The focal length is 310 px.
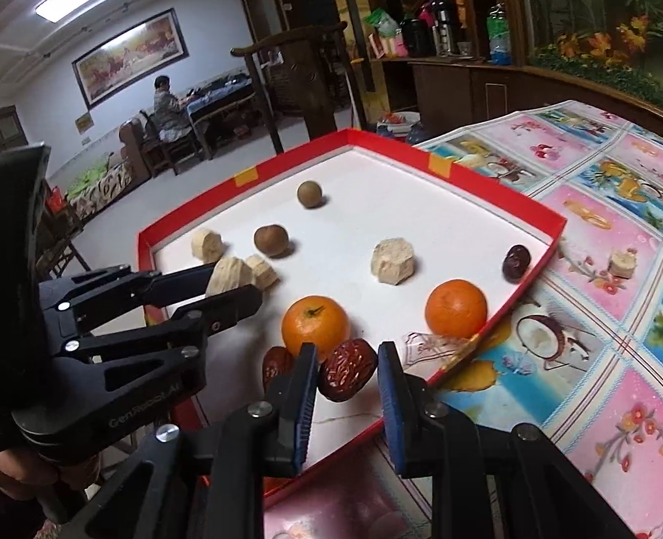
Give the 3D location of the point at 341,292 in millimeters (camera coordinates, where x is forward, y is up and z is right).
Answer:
(188, -14, 6)

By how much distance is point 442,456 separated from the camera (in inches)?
2.29

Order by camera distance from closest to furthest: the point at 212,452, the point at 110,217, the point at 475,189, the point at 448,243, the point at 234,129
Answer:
the point at 212,452
the point at 448,243
the point at 475,189
the point at 110,217
the point at 234,129

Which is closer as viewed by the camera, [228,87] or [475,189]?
[475,189]

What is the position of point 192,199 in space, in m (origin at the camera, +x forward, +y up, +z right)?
(0.269, 0.068, -0.134)

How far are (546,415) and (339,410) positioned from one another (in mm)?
104

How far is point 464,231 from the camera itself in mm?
209

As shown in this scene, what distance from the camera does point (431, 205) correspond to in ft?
0.779

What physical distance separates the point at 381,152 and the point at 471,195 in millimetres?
114

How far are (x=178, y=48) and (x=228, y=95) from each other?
5.997 ft

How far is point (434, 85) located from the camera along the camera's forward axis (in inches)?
51.79

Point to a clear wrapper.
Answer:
(428, 343)

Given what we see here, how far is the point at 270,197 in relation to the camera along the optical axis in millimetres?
290

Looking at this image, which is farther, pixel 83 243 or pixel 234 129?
pixel 234 129

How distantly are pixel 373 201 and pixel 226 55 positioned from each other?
5145 mm

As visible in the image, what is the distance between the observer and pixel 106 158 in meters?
3.508

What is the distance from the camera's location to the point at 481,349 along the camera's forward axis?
0.147 meters

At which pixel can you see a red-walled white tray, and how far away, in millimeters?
[448,164], 238 millimeters

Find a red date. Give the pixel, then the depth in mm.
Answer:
(349, 369), 113 mm

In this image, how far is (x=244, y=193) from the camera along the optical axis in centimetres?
29.6
